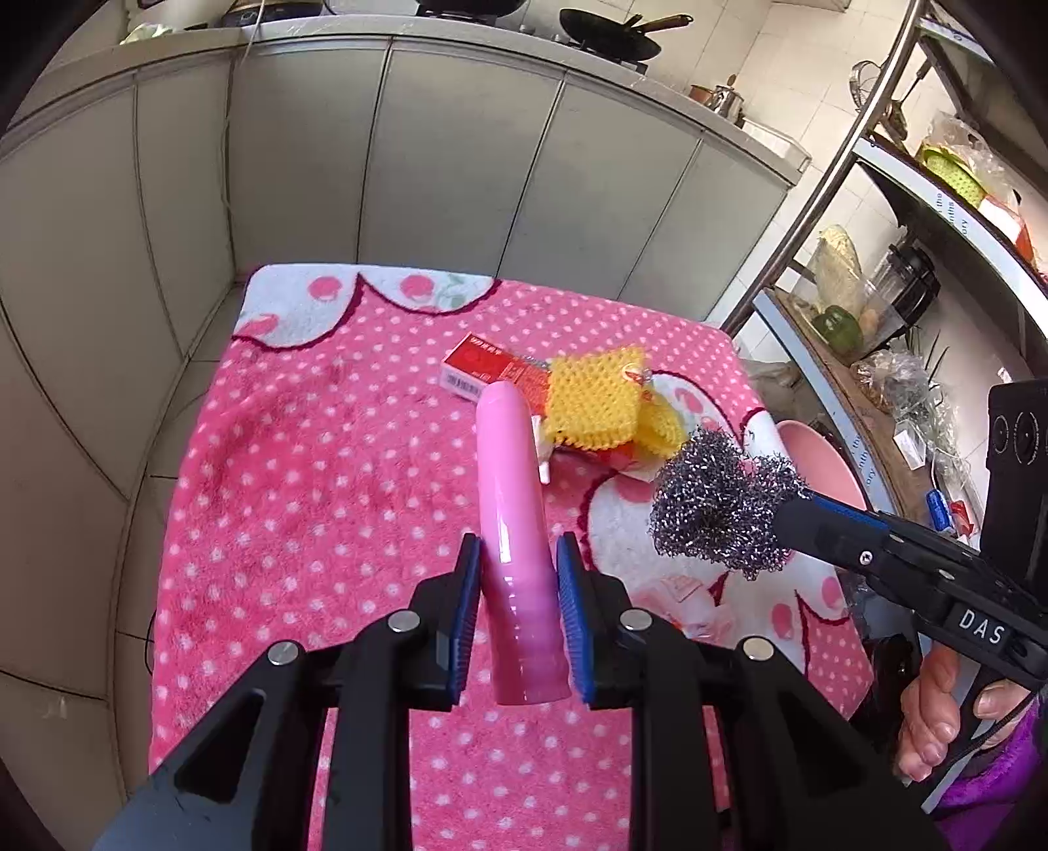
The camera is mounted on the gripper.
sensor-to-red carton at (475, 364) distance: 26 cm
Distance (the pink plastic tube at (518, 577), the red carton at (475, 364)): 17 cm
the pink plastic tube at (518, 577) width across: 2 cm
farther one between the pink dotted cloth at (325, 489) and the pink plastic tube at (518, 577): The pink dotted cloth
